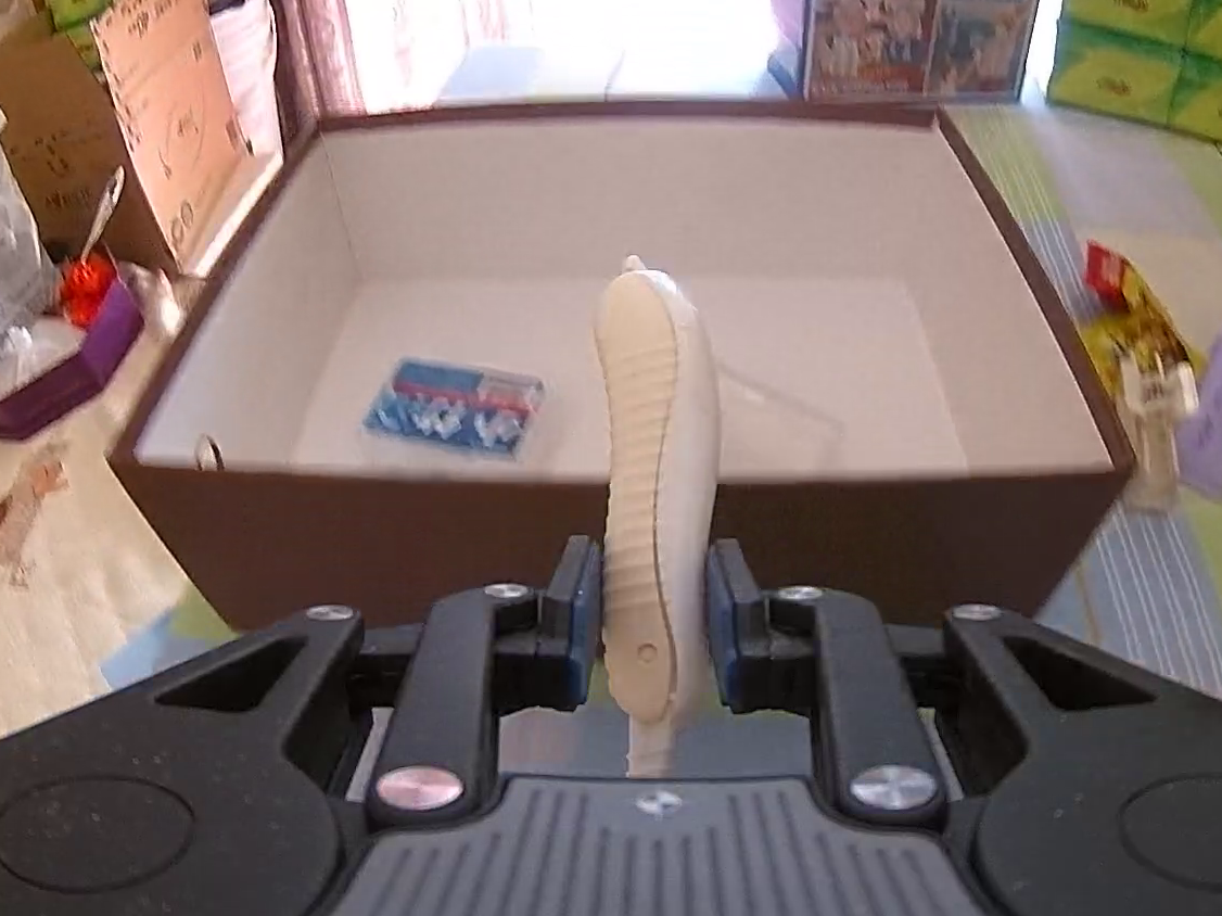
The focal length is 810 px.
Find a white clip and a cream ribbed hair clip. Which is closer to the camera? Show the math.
White clip: pixel (1153, 418), depth ~ 34.3 cm
Cream ribbed hair clip: pixel (659, 461), depth ~ 15.3 cm
Comparison: 15.3 < 34.3
Closer: cream ribbed hair clip
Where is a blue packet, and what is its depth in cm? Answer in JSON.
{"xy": [458, 412], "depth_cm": 36.0}
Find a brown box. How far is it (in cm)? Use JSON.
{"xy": [874, 546], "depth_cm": 24.5}
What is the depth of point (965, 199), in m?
0.373
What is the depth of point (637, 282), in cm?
18.0
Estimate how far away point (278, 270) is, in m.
0.358
